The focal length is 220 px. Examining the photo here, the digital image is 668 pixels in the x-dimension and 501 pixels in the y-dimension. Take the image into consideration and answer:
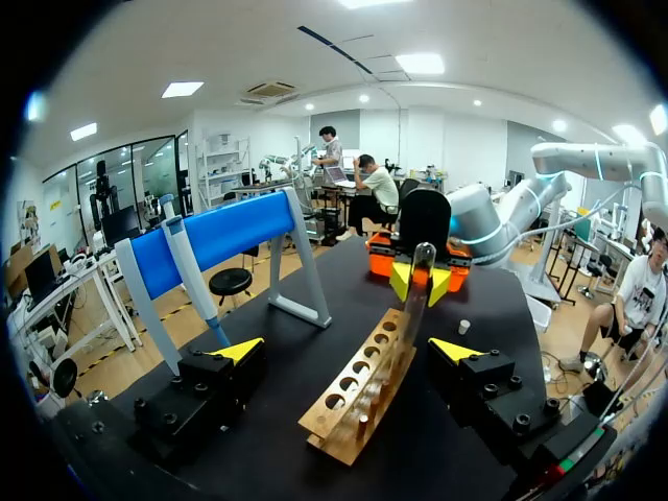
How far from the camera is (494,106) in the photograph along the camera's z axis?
2766 millimetres

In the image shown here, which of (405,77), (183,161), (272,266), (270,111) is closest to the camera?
(272,266)

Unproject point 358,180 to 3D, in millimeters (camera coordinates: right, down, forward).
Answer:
(155, -936, 2424)

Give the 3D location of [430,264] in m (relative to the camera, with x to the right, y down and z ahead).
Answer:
(0.078, 0.003, 0.192)

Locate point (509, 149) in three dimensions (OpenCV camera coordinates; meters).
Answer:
(3.725, -2.529, 3.493)

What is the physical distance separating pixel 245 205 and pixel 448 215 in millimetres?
278

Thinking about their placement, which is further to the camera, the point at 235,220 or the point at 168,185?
the point at 168,185

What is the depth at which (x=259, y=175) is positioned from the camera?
4888 mm

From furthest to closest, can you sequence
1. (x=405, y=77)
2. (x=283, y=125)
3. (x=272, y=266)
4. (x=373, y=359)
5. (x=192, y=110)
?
(x=283, y=125)
(x=192, y=110)
(x=405, y=77)
(x=272, y=266)
(x=373, y=359)

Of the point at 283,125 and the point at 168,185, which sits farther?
the point at 283,125

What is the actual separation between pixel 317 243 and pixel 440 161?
3.537 meters

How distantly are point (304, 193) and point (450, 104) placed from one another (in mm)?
3715

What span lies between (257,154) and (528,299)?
18.657 feet

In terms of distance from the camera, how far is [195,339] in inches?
14.69

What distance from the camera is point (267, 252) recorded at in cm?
267.2

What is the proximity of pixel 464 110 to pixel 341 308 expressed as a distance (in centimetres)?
530.0

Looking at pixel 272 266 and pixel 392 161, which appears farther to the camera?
pixel 392 161

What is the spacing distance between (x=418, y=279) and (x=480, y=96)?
435.7 cm

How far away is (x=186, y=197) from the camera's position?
434.1 centimetres

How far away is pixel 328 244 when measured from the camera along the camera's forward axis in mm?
2834

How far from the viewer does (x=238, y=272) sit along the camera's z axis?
1421 millimetres

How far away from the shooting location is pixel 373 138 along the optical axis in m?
4.990

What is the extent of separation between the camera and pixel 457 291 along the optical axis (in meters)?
0.554
